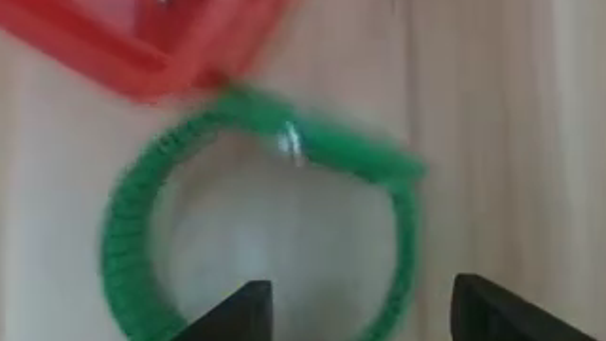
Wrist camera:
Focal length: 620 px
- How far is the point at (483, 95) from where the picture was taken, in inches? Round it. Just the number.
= 5
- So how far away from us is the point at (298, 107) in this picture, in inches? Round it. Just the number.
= 6
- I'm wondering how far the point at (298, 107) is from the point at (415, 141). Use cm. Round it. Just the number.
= 3
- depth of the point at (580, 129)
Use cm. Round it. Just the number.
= 13
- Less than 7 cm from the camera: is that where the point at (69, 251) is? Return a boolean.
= false
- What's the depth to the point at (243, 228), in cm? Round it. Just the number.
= 14
